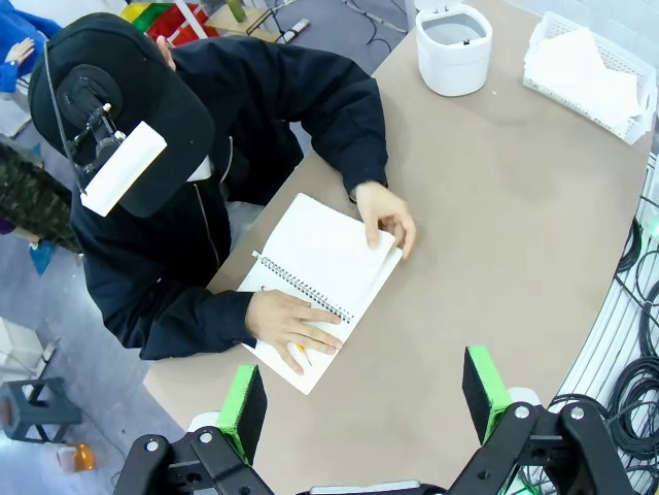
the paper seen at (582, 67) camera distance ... 59.5 centimeters
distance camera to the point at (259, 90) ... 56.8 centimeters
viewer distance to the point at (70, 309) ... 165.6 centimeters
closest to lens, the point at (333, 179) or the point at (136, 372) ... the point at (333, 179)
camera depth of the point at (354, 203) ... 65.8 centimeters
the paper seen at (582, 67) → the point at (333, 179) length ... 61.3 centimeters
